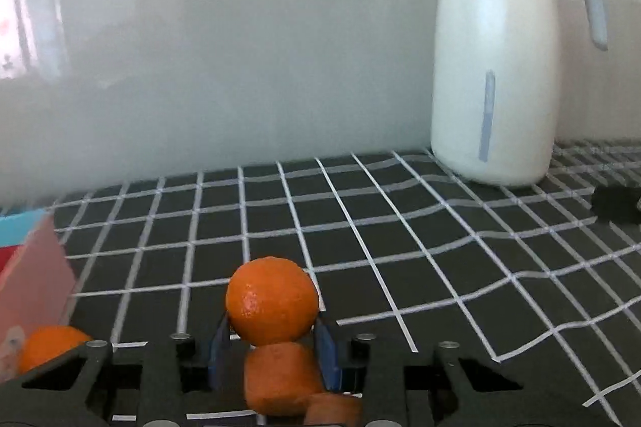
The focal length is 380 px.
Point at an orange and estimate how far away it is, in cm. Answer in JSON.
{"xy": [271, 298], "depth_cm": 13.3}
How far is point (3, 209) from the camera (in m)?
0.370
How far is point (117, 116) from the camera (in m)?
0.370
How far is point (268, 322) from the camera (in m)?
0.131
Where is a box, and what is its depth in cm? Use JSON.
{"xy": [29, 282], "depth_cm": 17.6}
